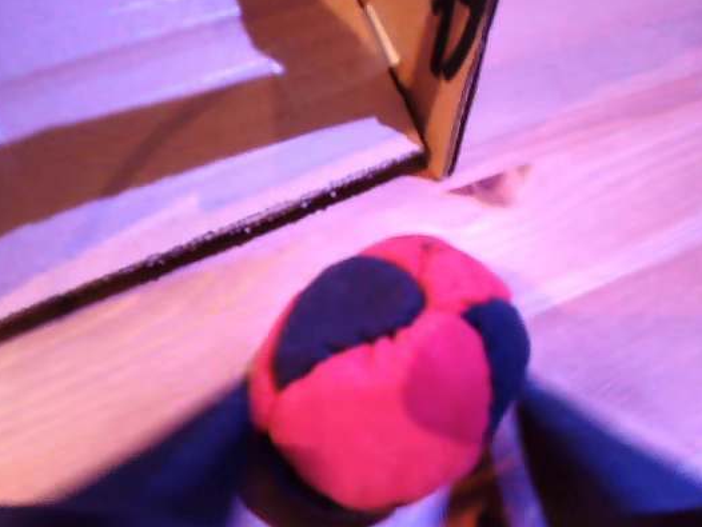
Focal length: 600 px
Is the camera more than 10 centimeters away from pixel column 158, row 275?
[a] No
[b] Yes
b

Give me the range from the camera to the footbag at column 387, row 386.
[a] 16.9 centimeters
[b] 50.5 centimeters
[c] 29.2 centimeters
[d] 9.7 centimeters
d

Given pixel column 95, row 399 and pixel column 407, row 170, return the one closer to the camera.
[a] pixel column 95, row 399
[b] pixel column 407, row 170
a

Tell me if pixel column 67, row 456 is nearer to the camera than 8 centimeters.
[a] Yes
[b] No
b

Tell me the distance from the camera to pixel column 510, row 384.
[a] 36.3 centimeters
[b] 19.6 centimeters
[c] 10.6 centimeters
[d] 67.3 centimeters
c

Check: pixel column 382, row 110 nearer than 8 centimeters to camera?
[a] Yes
[b] No
b

Distance from camera to pixel column 139, row 235: does it exceed 7 centimeters?
[a] Yes
[b] No
a

Pixel column 407, row 170 is how far from the footbag at column 387, row 386?
[a] 20.2 centimeters
[b] 9.7 centimeters
[c] 4.7 centimeters
[d] 42.0 centimeters
b

